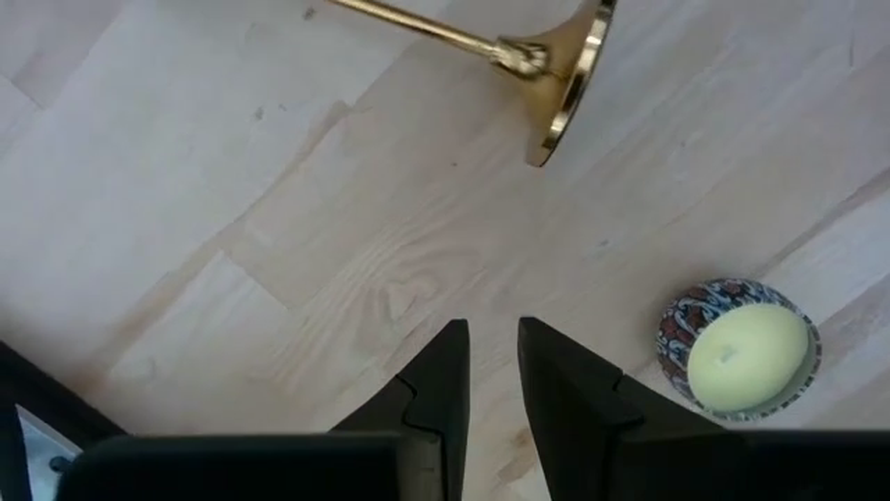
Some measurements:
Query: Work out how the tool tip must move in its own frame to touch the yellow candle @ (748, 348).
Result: Right by 4.8 inches, then down by 2.0 inches, then forward by 3.0 inches
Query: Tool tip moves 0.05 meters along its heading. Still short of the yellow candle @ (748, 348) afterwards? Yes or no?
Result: Yes
